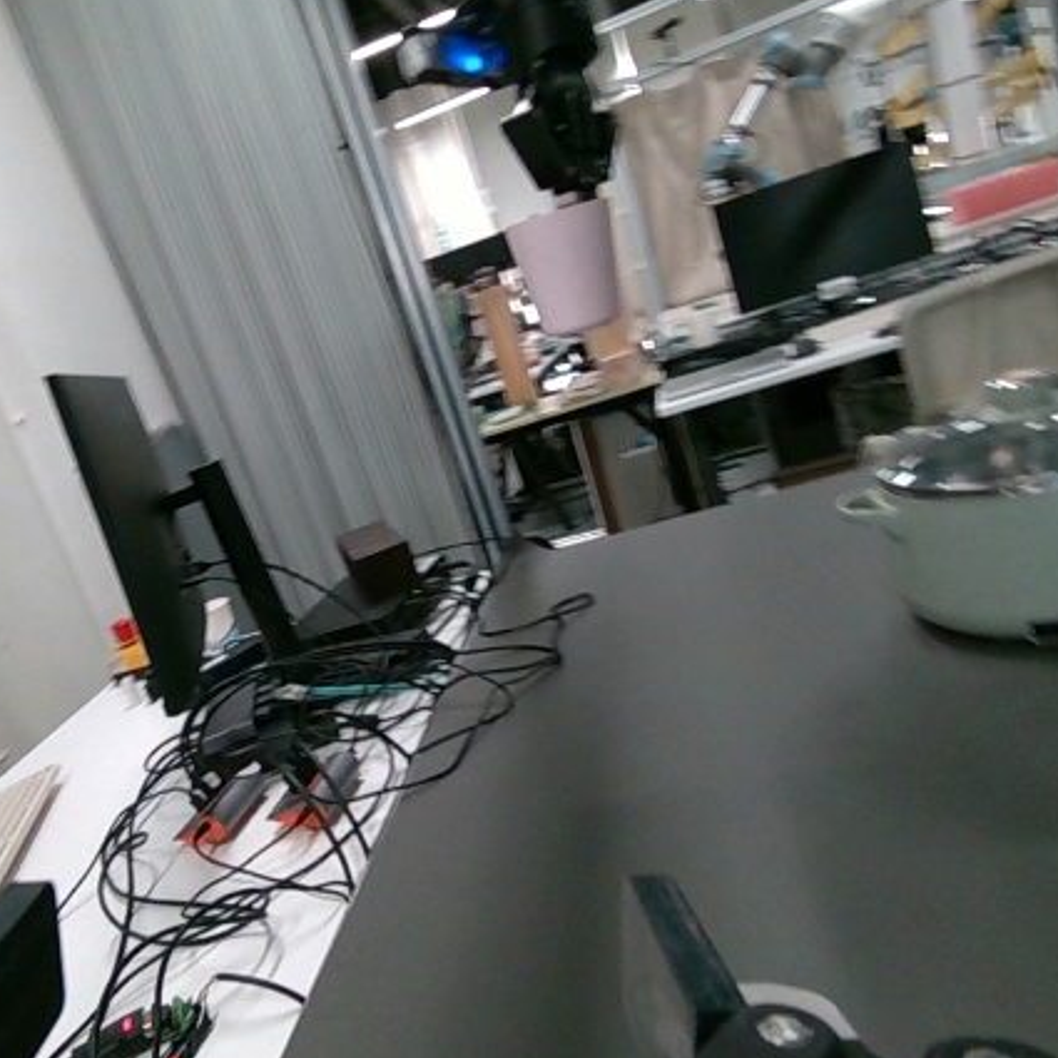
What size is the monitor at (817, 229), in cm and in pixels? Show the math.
Actual size ~ 56.5 cm
Edge pixels: (727, 258), (919, 197)
Size in the image = sqrt((919 - 727)**2 + (258 - 197)**2) = 201 px
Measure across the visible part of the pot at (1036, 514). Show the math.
Actual size ~ 20.8 cm
Edge pixels: (1015, 382), (1015, 638)
Size in the image = 638 - 382 = 256 px
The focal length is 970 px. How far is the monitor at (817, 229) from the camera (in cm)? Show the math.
Depth = focal length * actual size / size in the image = 970 * 56.5 / 201 = 272.7 cm
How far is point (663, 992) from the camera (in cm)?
12.8
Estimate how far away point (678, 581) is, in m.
1.17
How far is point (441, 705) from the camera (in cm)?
105.2
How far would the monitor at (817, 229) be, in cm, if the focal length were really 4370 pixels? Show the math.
Depth = focal length * actual size / size in the image = 4370 * 56.5 / 201 = 1228.4 cm
